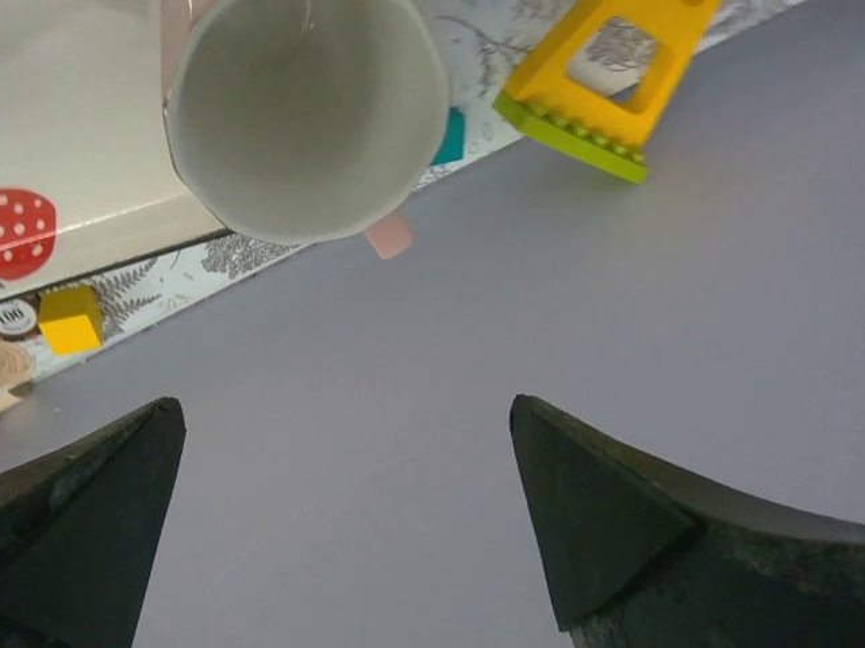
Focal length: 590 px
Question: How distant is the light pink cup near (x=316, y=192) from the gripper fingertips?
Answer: 8.1 centimetres.

